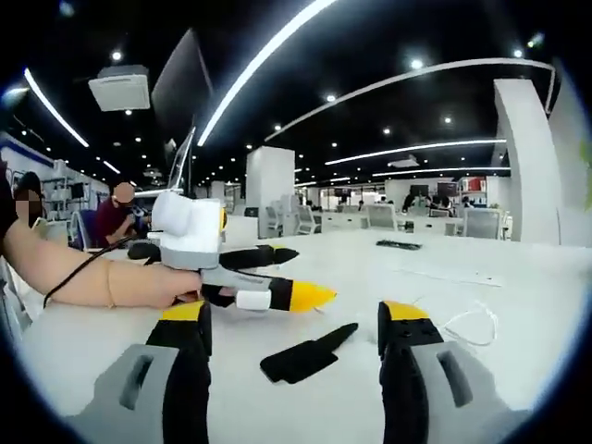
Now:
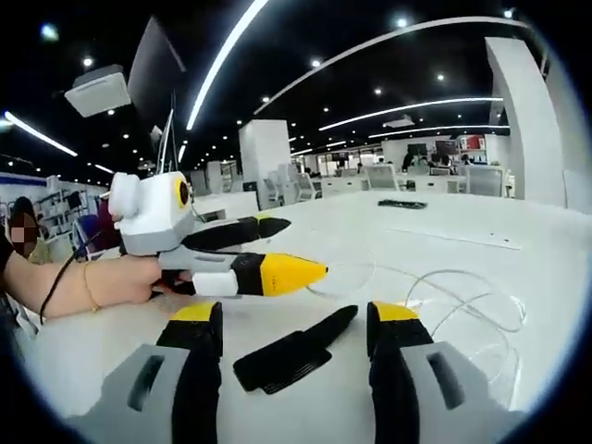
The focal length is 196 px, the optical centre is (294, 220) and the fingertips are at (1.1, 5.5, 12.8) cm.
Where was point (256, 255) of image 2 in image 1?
[285, 280]
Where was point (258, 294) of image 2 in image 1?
[284, 309]
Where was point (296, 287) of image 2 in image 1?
[311, 305]
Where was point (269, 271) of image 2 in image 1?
[296, 293]
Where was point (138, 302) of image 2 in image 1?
[158, 307]
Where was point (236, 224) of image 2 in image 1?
[254, 250]
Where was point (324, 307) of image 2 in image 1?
[330, 324]
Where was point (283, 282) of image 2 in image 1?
[303, 302]
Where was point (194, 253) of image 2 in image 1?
[232, 273]
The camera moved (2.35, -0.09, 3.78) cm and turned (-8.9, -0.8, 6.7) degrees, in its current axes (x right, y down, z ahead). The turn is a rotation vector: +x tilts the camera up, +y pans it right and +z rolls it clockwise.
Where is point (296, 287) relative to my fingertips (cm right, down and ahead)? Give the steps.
Same point in image 1: (311, 305)
Lens distortion: too large to triangulate
Estimated depth: about 13.8 cm
Right of the camera: about 0.2 cm
Down from the camera: about 4.9 cm
Offset = (right, down, depth) - fingertips = (0.2, 4.9, 13.8) - (1.1, 5.5, 12.8) = (-0.9, -0.6, 1.0) cm
Between the fingers? maybe
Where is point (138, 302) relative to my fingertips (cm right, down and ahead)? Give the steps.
Same point in image 1: (158, 307)
Lens distortion: too large to triangulate
Estimated depth: about 15.1 cm
Right of the camera: about -17.3 cm
Down from the camera: about 9.0 cm
Offset = (right, down, depth) - fingertips = (-17.3, 9.0, 15.1) - (1.1, 5.5, 12.8) = (-18.4, 3.5, 2.3) cm
Between the fingers? no
